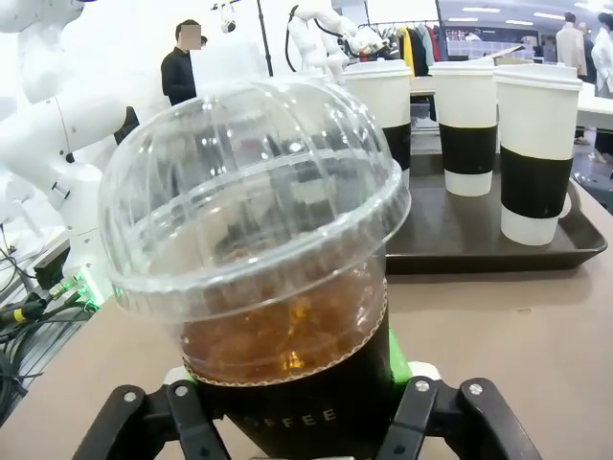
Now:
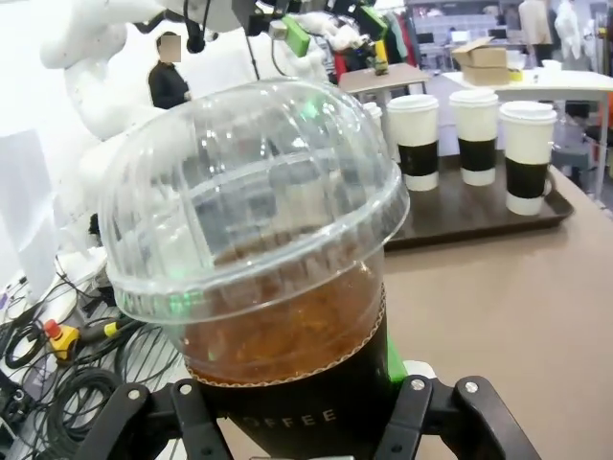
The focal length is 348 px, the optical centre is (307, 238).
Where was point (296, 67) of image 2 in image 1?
[309, 65]
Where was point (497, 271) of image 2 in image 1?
[458, 334]
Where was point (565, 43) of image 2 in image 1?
[601, 74]
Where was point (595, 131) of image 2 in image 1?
out of view
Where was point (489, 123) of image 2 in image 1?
[486, 104]
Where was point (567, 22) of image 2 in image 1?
[604, 52]
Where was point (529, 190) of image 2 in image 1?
[536, 204]
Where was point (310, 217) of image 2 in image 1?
moved
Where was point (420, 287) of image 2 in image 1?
hidden
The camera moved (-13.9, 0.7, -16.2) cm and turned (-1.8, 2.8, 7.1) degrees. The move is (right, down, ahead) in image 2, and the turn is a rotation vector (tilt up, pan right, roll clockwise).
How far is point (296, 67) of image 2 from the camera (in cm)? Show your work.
Match in image 1: (309, 65)
Lens distortion: too large to triangulate
Estimated depth ≈ 211.6 cm
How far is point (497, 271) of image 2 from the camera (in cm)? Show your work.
Match in image 1: (458, 334)
Lens distortion: too large to triangulate
Estimated depth ≈ 40.2 cm
